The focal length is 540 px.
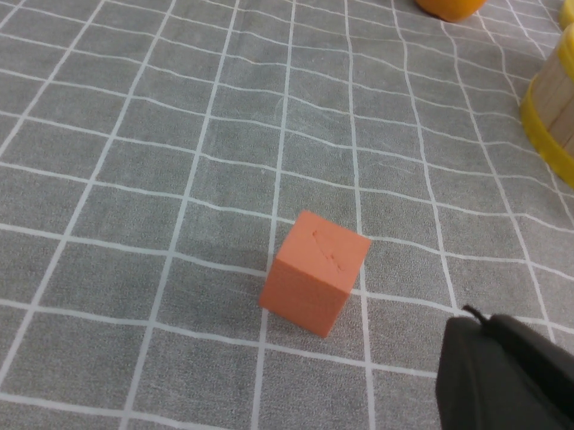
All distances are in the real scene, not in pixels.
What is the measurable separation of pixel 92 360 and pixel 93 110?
0.161 meters

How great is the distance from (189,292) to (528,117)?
308 mm

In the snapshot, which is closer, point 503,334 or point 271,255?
point 503,334

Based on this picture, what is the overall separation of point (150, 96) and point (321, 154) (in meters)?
0.112

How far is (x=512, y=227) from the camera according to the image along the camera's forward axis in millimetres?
333

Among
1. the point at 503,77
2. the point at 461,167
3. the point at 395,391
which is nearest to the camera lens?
the point at 395,391

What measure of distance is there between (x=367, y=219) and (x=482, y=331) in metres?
0.197

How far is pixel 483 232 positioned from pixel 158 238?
0.189m

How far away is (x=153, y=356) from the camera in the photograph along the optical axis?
21.1cm

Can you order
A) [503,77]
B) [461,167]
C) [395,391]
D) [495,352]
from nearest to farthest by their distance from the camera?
[495,352] → [395,391] → [461,167] → [503,77]

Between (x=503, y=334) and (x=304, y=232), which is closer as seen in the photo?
(x=503, y=334)

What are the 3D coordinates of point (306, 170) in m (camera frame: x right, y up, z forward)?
(0.011, 0.026, 0.320)

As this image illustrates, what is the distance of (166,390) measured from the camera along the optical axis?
0.203 m

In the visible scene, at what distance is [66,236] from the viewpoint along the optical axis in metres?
0.240

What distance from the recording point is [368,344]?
242 mm

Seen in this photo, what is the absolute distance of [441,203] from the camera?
33.2 centimetres

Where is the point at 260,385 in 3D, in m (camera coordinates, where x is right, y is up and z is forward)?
(-0.011, -0.068, 0.214)

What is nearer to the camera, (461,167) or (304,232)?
(304,232)

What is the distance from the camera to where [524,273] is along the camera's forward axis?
30.5 centimetres

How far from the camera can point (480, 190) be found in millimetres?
352

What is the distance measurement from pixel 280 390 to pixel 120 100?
0.660 ft

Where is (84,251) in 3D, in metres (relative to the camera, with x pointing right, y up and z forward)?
(-0.090, -0.016, 0.237)

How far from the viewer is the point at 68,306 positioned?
0.216 meters
